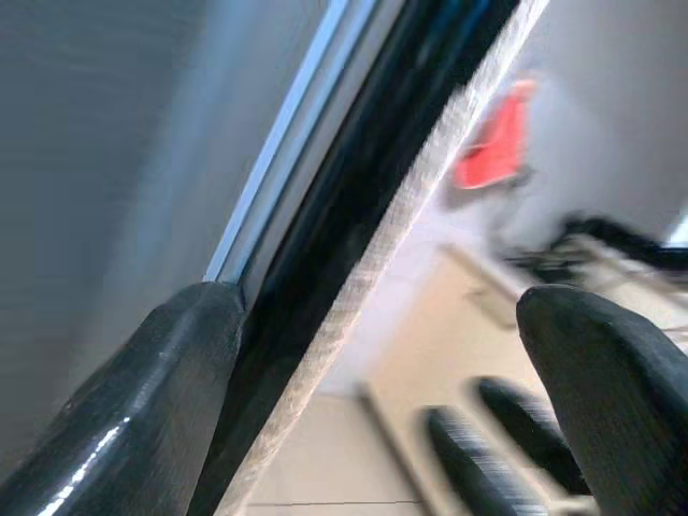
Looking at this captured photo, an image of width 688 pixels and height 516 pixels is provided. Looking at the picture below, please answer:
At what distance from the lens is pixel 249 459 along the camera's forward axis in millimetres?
126

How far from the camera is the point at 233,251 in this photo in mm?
99

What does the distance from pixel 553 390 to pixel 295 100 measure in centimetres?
7.8

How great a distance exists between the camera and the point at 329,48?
3.30 inches

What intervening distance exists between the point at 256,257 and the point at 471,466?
0.132 m

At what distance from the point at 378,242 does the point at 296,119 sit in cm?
3.0

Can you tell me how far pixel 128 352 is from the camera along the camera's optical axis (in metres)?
0.065

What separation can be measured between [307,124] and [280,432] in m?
0.076

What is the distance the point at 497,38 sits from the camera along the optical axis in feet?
0.255

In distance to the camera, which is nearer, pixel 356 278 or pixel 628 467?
pixel 628 467

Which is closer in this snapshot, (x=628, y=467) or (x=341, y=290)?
(x=628, y=467)

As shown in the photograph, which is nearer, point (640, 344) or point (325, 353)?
point (640, 344)

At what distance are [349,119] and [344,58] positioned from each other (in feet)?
0.039

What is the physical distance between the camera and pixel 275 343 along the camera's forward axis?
0.095m

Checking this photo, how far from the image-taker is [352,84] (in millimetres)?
83

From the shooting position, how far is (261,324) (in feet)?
0.311

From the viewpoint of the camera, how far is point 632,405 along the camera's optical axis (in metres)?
0.064

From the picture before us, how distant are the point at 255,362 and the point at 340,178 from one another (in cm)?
4.4

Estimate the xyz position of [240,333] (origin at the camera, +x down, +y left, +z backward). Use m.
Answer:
(0.015, 0.024, -0.092)

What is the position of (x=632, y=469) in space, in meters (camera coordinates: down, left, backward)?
(0.029, -0.040, -0.064)

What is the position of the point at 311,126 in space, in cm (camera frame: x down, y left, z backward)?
(-2.8, 0.9, -8.8)
